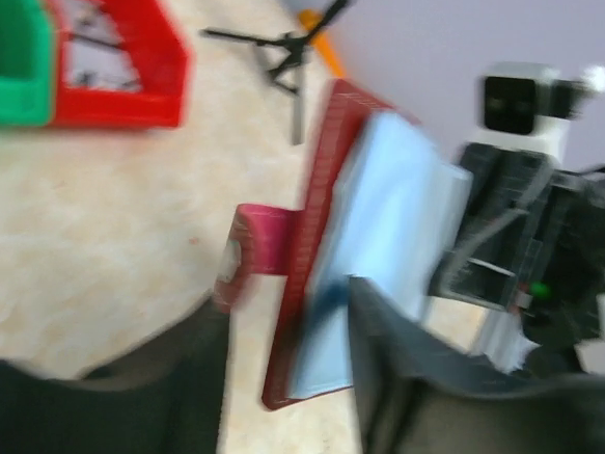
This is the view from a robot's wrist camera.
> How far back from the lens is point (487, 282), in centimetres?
27.8 centimetres
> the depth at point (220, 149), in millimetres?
486 millimetres
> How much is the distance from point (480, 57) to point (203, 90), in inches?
18.4 inches
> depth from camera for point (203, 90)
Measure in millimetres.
518 millimetres
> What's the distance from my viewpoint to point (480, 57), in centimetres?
72.5 centimetres
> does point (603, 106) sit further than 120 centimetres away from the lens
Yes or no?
no
